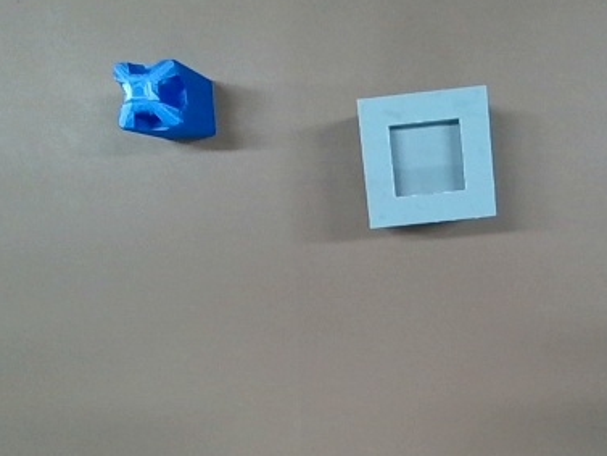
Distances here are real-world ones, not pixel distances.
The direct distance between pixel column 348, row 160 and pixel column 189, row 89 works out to 13.4 cm.
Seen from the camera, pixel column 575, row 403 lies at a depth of 50.5 cm.
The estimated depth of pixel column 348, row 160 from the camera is 52.2 cm.
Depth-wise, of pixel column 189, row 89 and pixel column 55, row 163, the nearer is pixel column 189, row 89.
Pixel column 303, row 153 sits 52.8 cm from the camera.
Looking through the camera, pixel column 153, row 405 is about 56.2 cm away.
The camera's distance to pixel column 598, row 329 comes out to 49.8 cm.
